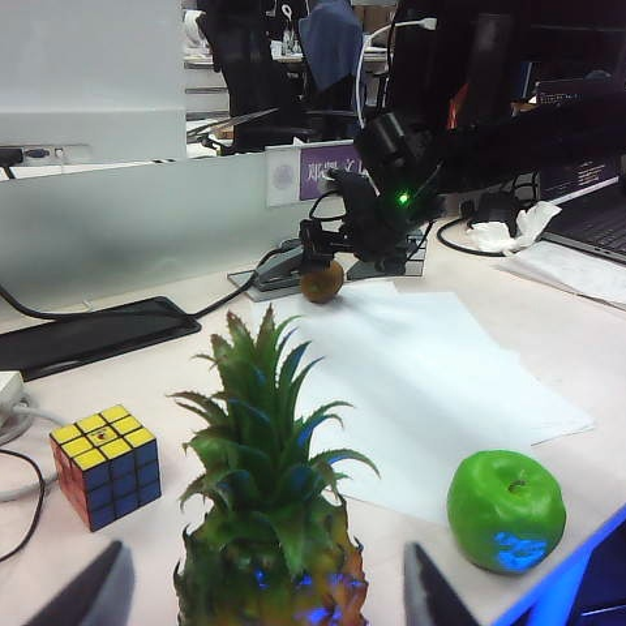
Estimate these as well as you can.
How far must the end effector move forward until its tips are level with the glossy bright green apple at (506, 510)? Approx. 8.6 inches.
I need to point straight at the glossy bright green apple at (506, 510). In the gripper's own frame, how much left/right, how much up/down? Shift 5.1 inches to the right and 8.9 inches down.
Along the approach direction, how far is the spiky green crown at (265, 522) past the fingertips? I'd say 4.8 inches.
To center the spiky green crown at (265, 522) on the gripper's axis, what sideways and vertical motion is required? The alignment correction needed for the spiky green crown at (265, 522) in the end effector's frame is 0.7 inches to the left and 5.1 inches down.
